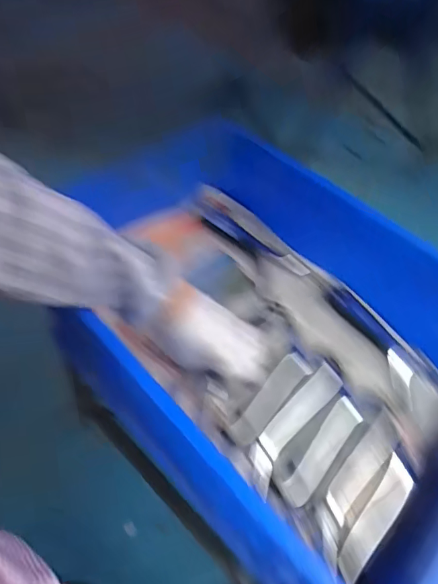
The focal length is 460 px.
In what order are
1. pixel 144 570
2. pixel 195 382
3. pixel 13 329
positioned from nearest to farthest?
pixel 195 382
pixel 13 329
pixel 144 570

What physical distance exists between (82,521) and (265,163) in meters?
0.867

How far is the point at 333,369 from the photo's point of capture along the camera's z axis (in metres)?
0.565

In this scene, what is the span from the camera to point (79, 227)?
0.394 metres

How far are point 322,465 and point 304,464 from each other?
0.021 meters

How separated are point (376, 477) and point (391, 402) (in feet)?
0.344

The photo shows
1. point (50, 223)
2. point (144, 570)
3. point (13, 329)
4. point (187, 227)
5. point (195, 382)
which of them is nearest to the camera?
point (50, 223)

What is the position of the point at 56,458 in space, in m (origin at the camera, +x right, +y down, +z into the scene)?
(-0.367, 0.375, 1.039)

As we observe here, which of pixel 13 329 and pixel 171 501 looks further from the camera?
pixel 171 501

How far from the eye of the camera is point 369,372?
0.585 metres

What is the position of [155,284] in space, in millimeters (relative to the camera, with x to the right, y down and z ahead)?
(-62, -7, 452)

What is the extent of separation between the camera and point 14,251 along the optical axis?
37.8 cm

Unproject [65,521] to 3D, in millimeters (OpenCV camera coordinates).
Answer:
(-342, 513, 1028)

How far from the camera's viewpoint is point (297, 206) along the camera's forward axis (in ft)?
2.444

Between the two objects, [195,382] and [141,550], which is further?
[141,550]

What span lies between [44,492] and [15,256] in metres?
0.842

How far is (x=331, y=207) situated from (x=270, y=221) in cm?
10.0

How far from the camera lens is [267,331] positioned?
555 mm

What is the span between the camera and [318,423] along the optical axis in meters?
0.521

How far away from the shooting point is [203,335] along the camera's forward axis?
0.465 meters

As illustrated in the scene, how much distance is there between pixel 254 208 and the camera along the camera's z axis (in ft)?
2.450

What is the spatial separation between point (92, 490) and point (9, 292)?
0.800 m

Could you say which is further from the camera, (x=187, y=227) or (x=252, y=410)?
(x=187, y=227)
